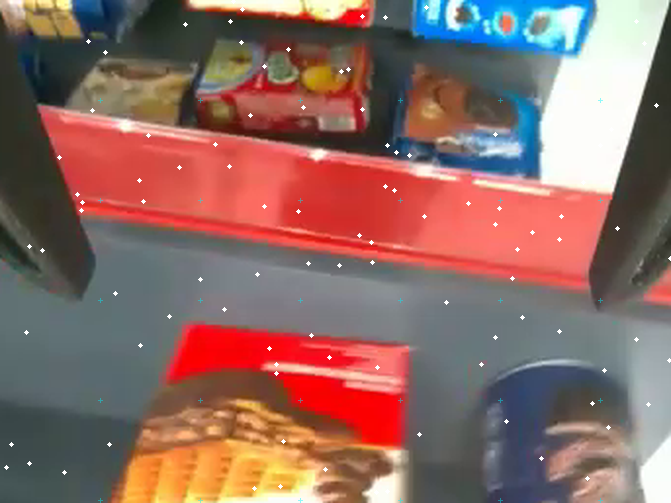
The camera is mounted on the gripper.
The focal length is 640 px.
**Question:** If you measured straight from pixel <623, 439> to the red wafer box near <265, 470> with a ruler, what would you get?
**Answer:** 13.8 cm

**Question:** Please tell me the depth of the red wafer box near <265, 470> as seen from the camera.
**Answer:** 23.0 cm

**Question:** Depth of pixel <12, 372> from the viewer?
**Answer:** 33.0 cm

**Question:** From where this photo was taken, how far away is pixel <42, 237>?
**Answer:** 11.5 cm

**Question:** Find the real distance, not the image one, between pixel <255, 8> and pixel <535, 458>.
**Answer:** 41.5 cm

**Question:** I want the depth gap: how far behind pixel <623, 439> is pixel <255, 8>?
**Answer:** 27.5 cm

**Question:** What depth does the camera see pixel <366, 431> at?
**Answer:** 24.1 cm

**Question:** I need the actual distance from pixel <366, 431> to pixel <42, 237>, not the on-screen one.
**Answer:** 15.7 cm

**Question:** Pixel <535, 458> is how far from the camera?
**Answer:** 23.8 cm

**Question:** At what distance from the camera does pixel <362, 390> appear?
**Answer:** 25.4 cm

